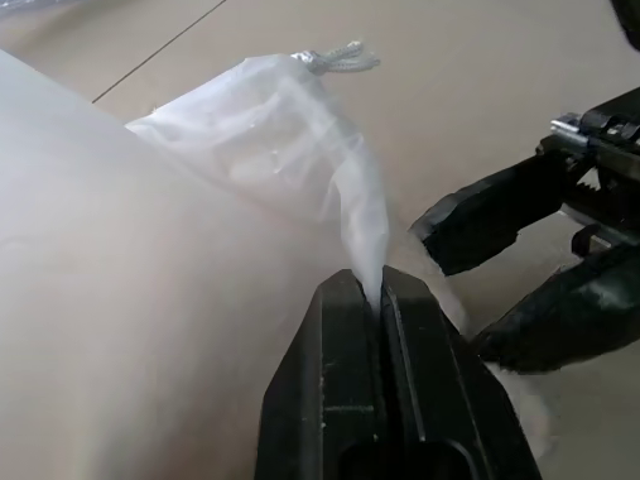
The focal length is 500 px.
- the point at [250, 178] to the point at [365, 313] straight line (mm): 53
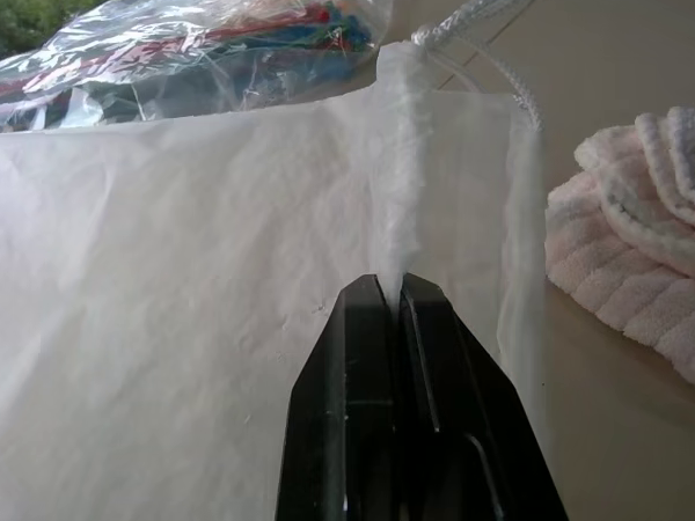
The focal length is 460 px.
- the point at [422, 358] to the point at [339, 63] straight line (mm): 373
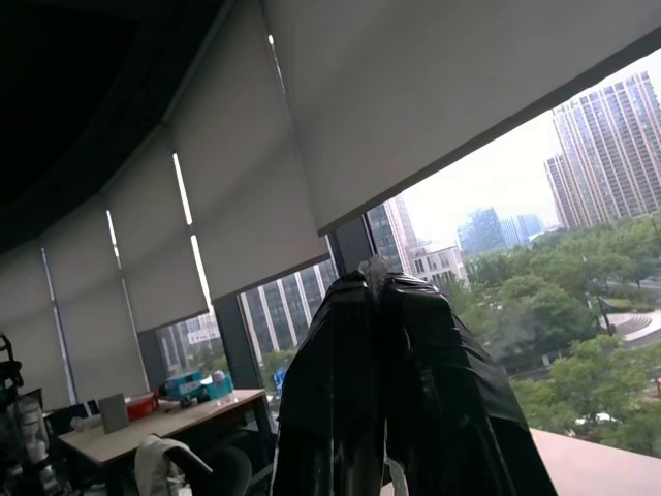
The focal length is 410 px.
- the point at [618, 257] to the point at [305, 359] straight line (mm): 904
